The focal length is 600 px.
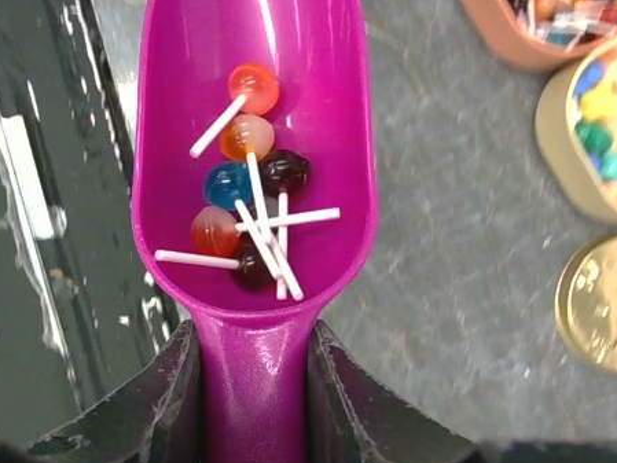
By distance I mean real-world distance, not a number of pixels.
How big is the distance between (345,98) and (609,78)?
0.869 feet

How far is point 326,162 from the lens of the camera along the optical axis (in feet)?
0.519

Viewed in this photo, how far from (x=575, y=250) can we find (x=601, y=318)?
43 mm

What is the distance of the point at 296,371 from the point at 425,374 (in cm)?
25.3

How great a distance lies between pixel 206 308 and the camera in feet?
0.403

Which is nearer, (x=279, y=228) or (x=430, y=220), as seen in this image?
(x=279, y=228)

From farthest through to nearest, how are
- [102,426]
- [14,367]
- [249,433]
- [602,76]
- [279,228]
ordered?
[602,76] → [14,367] → [279,228] → [249,433] → [102,426]

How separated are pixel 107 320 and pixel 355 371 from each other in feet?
0.850

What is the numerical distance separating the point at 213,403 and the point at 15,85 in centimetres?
28.2

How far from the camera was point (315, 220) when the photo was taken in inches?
6.05

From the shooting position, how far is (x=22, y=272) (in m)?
0.325

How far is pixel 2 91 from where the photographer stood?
32.7 centimetres

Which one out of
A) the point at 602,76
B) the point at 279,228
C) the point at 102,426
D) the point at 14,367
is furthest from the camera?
the point at 602,76

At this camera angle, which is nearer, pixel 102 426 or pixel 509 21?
pixel 102 426

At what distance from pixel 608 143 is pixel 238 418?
311 mm

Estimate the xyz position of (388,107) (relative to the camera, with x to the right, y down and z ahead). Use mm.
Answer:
(46, -72, 359)

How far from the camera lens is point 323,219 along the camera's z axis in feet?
0.497

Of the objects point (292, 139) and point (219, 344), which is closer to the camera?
point (219, 344)

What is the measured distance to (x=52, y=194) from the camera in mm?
330

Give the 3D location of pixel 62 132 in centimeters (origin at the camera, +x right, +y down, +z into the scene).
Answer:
(-14.1, -5.6, 33.2)

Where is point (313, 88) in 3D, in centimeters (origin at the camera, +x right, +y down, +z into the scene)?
(0.1, -3.9, 16.5)

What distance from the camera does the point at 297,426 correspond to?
12.0cm

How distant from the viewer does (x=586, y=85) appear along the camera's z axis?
34.9cm
